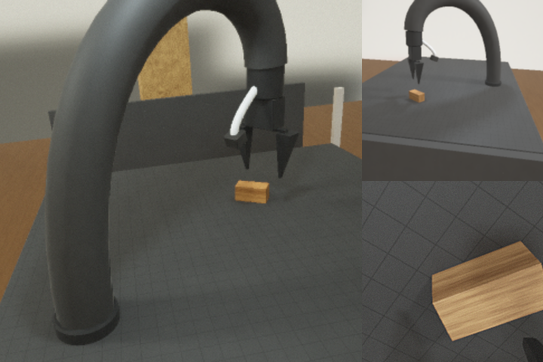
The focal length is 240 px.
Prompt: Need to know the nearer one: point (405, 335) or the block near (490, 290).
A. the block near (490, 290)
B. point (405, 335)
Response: A

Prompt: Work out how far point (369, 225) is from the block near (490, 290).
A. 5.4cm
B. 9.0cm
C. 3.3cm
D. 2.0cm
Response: B

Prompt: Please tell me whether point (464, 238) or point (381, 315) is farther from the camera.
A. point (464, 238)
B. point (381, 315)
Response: B

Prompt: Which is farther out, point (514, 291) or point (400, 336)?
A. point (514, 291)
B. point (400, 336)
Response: B

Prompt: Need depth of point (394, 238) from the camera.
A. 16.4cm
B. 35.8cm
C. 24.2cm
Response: A

